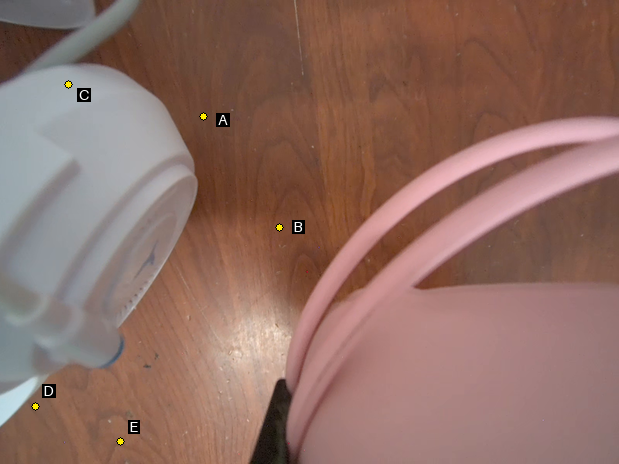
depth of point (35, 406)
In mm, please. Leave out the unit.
142
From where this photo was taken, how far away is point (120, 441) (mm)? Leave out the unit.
158
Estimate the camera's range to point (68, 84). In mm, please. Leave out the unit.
61
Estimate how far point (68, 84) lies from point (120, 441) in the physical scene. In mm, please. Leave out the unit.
199
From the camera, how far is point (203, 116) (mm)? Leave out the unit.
136
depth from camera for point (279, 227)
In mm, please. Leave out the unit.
156
